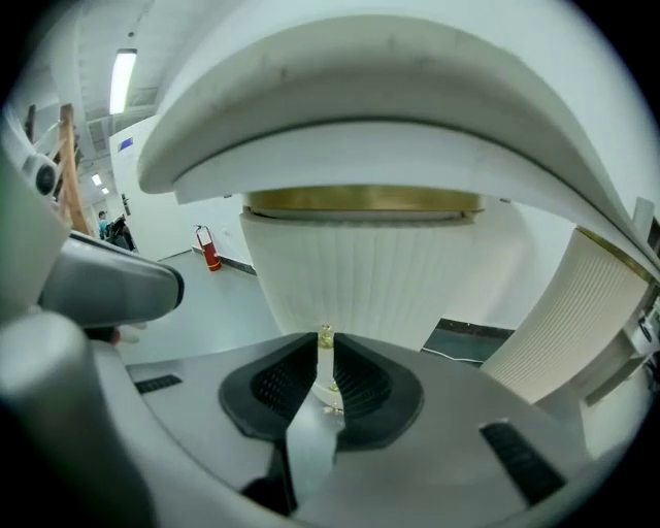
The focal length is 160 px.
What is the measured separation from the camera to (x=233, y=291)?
3.733ft

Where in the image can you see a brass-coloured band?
(361, 199)

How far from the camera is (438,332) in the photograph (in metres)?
0.686

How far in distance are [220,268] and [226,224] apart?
53.9 cm

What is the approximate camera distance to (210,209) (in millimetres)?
1195

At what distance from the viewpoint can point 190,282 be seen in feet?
4.140

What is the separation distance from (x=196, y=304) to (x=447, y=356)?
170.0 cm

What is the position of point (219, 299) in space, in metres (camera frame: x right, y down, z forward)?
(-0.866, 0.308, 1.061)

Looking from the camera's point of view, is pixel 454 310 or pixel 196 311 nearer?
pixel 454 310

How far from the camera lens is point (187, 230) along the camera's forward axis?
176.4 centimetres

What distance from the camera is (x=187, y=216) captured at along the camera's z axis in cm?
155.2

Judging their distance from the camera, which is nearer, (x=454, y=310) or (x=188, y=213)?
(x=454, y=310)

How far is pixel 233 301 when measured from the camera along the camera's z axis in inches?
41.09

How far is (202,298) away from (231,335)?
54.9 cm

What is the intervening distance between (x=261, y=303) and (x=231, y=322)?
0.779ft

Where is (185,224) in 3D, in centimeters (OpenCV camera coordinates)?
(-204.3, -51.4, 171.6)

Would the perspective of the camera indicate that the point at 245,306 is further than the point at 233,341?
Yes

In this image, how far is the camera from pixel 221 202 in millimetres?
1070
